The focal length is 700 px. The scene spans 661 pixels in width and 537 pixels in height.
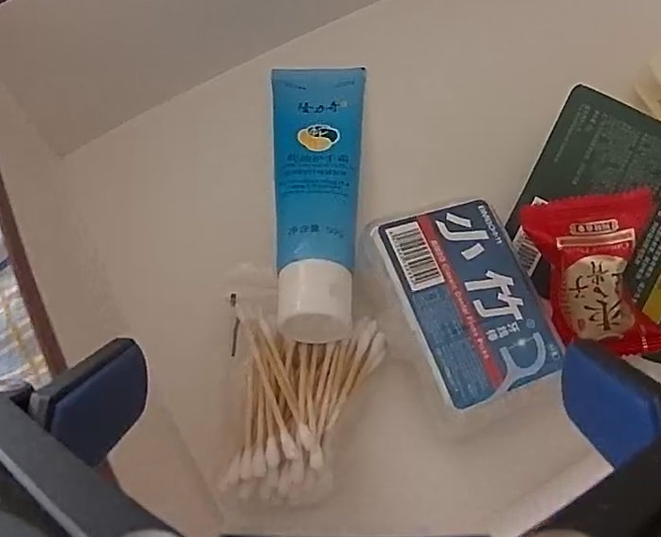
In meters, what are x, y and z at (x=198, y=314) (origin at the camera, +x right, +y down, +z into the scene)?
(-0.056, 0.020, 0.296)

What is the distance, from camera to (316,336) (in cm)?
26.8

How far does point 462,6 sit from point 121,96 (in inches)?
7.16

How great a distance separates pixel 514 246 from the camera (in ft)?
0.943

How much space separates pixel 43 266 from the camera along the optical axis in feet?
0.675

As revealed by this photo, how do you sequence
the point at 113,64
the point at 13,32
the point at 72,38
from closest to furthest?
the point at 13,32, the point at 72,38, the point at 113,64

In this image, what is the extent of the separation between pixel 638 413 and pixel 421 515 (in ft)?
0.569

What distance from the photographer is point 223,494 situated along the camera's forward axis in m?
0.265

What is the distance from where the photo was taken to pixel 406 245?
261 millimetres

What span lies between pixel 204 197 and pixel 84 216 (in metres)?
0.059

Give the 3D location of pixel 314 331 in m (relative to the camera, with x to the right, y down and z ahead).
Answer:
(-0.006, 0.024, 0.266)

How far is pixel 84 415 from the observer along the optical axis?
0.116 meters

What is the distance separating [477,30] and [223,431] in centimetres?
23.1

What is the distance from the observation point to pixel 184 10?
288mm

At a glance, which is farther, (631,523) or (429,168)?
(429,168)

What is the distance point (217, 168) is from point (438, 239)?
0.115 m

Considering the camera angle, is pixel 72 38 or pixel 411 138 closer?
pixel 72 38

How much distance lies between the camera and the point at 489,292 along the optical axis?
0.843 ft

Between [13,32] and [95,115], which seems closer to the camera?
[13,32]

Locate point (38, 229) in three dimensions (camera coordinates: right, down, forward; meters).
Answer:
(-0.097, -0.011, 0.219)

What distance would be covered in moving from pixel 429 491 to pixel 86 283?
0.508ft

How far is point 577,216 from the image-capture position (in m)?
0.257

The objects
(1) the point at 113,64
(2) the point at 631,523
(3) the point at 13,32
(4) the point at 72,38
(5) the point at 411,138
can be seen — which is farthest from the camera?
(5) the point at 411,138
